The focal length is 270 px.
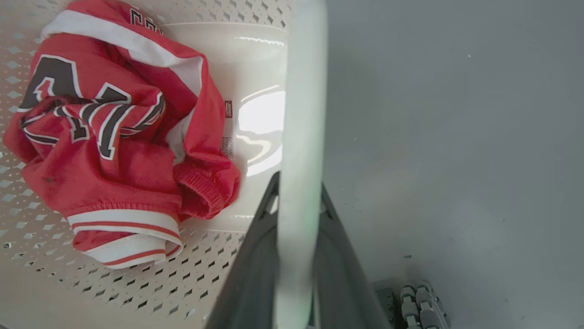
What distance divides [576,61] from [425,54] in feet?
0.68

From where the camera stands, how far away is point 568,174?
0.39 m

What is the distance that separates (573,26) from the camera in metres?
0.35

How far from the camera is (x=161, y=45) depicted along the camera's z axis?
0.21 meters

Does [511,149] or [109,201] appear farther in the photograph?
[511,149]

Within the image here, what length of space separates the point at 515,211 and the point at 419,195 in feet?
0.47

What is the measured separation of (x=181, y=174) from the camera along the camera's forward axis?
24.0 centimetres

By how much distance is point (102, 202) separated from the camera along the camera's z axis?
7.34 inches

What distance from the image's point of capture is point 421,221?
45.9 centimetres

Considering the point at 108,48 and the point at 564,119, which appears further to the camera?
the point at 564,119

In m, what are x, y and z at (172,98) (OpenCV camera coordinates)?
(-0.106, -0.059, 0.240)

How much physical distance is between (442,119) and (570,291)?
0.37 meters

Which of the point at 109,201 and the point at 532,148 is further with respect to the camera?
the point at 532,148

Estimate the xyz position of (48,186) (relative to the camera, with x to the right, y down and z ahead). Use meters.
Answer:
(-0.174, 0.016, 0.189)

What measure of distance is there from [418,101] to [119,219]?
1.307ft

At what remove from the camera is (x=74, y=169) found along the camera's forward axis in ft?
0.61

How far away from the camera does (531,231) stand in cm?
41.9

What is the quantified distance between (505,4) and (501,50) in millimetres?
58

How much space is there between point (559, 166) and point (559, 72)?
135 mm

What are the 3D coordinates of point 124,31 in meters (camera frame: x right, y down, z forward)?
(-0.127, -0.101, 0.202)

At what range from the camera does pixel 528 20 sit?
0.36 meters
